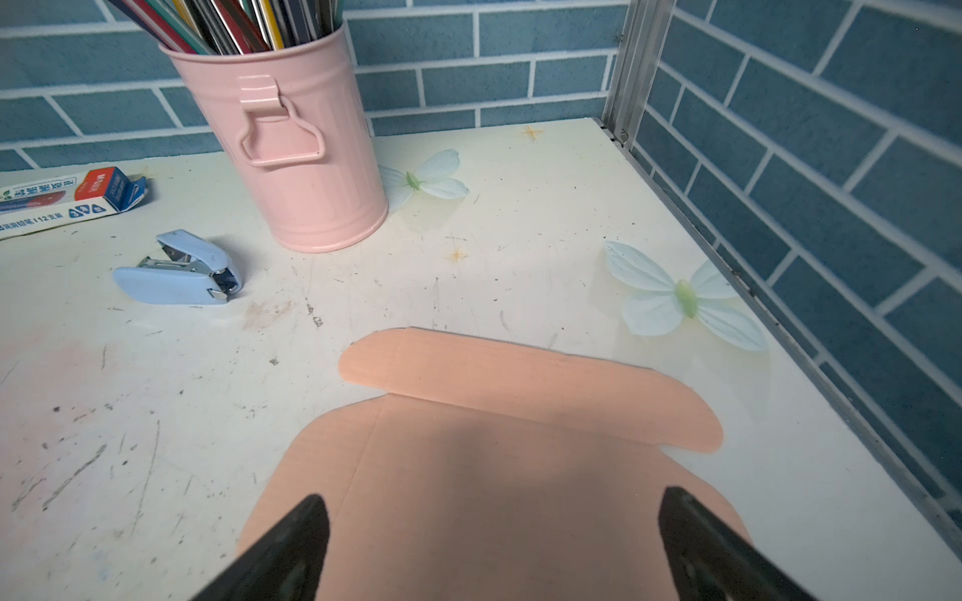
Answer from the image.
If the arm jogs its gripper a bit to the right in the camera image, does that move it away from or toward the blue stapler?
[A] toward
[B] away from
B
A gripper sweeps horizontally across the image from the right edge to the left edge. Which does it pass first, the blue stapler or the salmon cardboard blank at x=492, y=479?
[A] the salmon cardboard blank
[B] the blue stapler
A
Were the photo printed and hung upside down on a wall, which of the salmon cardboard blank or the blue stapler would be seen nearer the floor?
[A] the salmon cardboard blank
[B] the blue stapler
B
